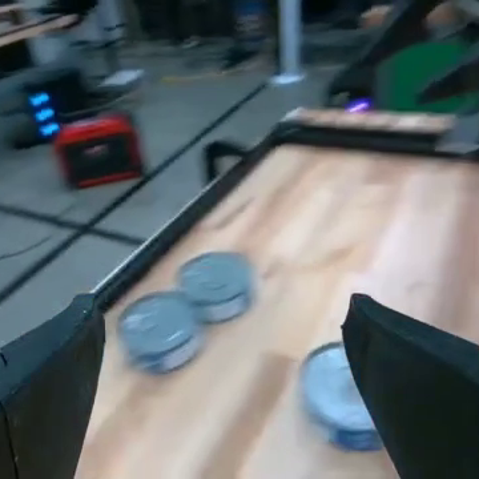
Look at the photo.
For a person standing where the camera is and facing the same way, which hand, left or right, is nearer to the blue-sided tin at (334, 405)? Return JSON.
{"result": "right"}
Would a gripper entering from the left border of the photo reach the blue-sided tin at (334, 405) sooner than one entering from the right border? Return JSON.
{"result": "no"}
